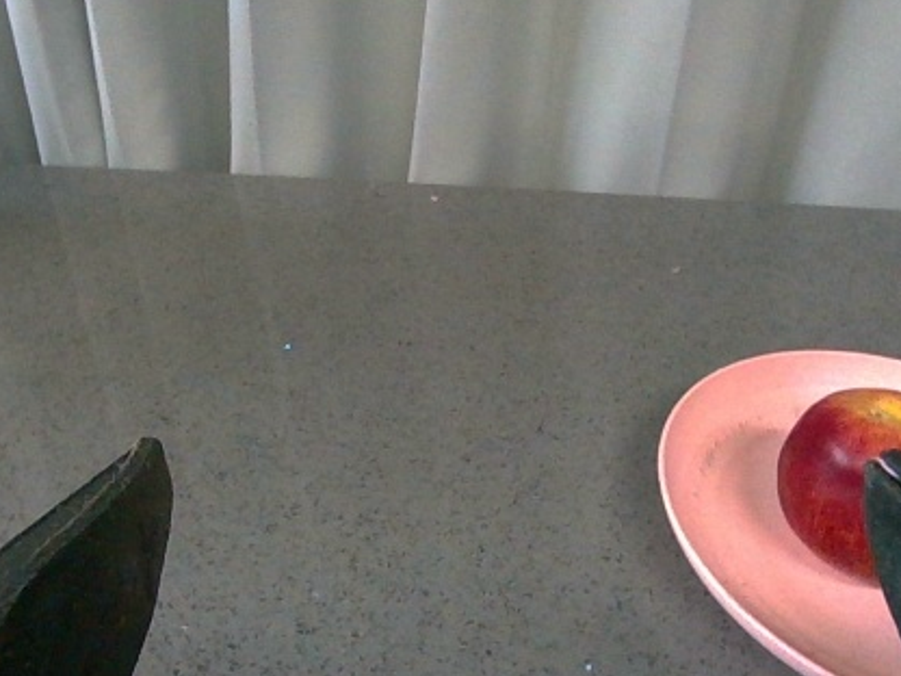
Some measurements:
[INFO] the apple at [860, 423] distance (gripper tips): 315 mm
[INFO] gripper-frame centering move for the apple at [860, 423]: 173 mm right / 159 mm down
